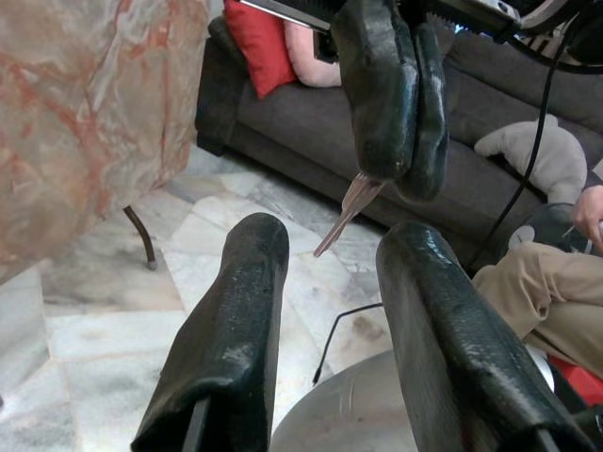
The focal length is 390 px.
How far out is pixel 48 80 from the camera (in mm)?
539

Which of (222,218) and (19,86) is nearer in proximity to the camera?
(19,86)

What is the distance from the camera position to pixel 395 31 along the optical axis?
0.121m

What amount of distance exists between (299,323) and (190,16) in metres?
0.818

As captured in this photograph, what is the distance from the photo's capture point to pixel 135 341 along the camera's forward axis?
0.853 m

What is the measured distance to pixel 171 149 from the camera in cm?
94.2

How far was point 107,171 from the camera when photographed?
0.746 metres

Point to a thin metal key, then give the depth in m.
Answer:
(344, 212), 0.142 m

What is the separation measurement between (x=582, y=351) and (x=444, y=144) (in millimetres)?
872

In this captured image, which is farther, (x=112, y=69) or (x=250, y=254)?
(x=112, y=69)

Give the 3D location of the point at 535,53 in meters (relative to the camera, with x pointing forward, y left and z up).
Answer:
(0.259, -0.160, 0.126)

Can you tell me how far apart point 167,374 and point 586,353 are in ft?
3.085

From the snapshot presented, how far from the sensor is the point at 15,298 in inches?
33.02

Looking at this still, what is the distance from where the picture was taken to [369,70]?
117mm

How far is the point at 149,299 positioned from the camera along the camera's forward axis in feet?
3.071

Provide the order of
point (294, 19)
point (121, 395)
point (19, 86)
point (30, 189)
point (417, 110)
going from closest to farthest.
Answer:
point (417, 110), point (294, 19), point (19, 86), point (30, 189), point (121, 395)

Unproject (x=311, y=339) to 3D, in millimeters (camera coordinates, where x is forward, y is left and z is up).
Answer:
(1065, -17, -298)

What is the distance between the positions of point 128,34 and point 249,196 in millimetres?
835
